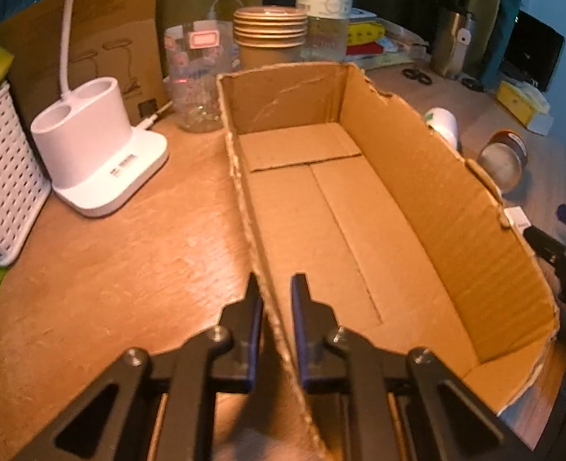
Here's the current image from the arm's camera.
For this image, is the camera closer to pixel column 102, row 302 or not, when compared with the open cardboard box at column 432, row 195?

Yes.

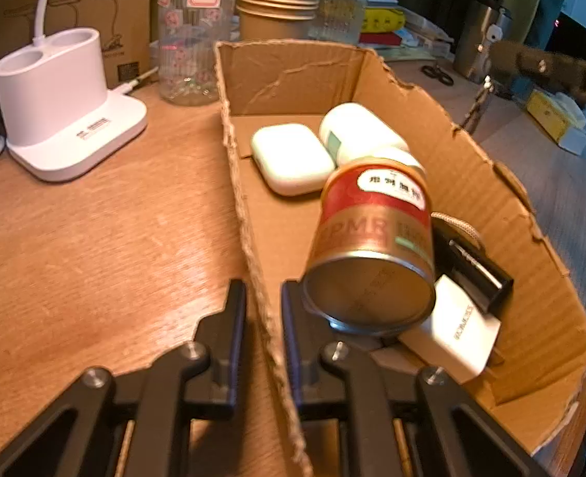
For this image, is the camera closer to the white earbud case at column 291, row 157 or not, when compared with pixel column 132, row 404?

No.

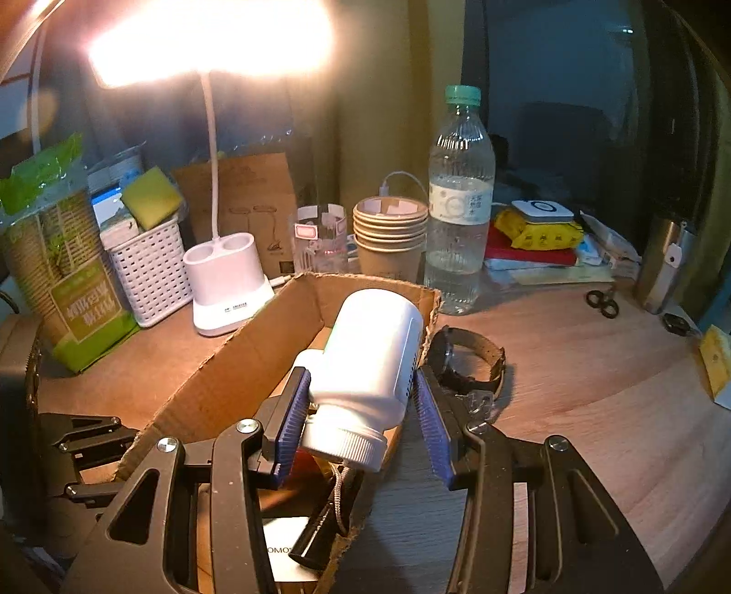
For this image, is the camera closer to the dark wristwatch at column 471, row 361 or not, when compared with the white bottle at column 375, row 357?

No.

